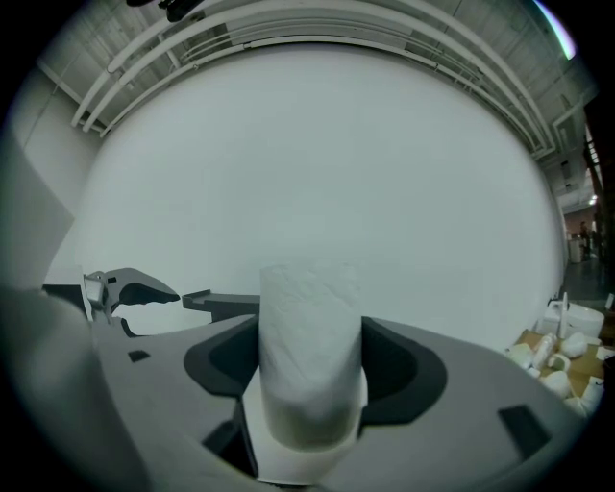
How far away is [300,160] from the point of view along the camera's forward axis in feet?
1.157

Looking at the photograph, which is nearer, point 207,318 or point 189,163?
point 207,318

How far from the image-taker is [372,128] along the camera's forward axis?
372 millimetres

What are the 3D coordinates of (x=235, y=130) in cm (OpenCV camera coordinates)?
(-25.3, -39.1, 38.2)

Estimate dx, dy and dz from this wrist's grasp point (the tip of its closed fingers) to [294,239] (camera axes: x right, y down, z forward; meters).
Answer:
(-0.028, -0.065, 0.211)

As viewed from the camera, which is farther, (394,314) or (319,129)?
(319,129)

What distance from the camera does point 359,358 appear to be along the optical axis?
0.089 m

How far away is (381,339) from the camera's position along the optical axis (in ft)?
0.239

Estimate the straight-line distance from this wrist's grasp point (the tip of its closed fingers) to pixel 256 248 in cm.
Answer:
24.3

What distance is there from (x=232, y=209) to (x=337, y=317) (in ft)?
1.165

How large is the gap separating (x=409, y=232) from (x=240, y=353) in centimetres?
39.4

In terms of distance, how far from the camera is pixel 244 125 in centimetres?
38.4

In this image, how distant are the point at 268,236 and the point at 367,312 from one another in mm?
278

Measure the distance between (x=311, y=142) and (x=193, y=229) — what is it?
0.407 metres

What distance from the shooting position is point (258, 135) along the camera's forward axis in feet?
1.222

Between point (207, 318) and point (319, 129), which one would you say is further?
point (319, 129)

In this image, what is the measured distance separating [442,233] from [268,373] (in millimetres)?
479

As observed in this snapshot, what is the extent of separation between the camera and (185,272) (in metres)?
0.309

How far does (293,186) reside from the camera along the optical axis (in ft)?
1.115

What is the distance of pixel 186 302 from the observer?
19.5 cm

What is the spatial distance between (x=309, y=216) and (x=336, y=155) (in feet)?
0.647

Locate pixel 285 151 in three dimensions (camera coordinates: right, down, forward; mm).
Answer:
(-68, -262, 359)

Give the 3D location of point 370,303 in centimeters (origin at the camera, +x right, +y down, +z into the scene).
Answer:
(13.3, 12.8, 29.4)

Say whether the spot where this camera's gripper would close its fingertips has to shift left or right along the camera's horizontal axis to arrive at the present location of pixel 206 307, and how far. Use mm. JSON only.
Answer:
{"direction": "left", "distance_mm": 165}

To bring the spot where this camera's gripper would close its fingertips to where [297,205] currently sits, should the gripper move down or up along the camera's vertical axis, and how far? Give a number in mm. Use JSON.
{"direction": "up", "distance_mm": 147}
